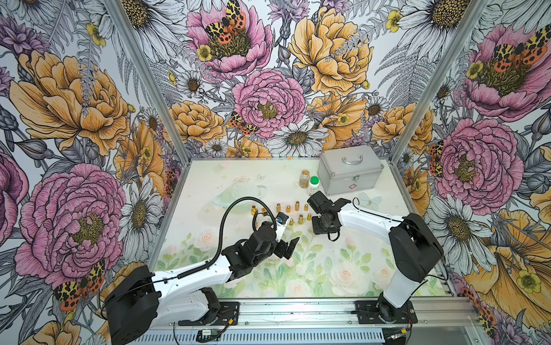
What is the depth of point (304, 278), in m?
0.833
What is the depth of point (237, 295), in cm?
79.6
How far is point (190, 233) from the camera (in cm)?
95.0
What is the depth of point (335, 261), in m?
0.872
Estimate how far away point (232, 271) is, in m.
0.560
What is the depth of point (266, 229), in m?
0.627
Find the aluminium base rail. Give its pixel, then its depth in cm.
(268, 323), 73.9 cm
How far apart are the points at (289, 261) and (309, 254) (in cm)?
9.1
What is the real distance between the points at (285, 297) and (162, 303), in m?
0.463
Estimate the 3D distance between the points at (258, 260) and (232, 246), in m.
0.084
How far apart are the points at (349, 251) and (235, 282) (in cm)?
46.9
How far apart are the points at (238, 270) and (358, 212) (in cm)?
36.3
